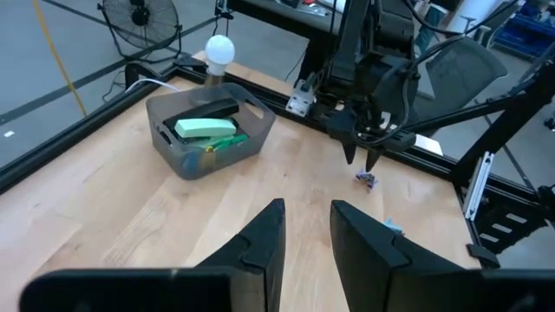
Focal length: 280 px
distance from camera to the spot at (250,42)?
The depth is 3143 mm.
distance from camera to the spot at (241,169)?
The depth is 511 mm.
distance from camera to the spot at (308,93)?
The depth is 742 mm.
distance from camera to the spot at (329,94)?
The depth is 646 mm.
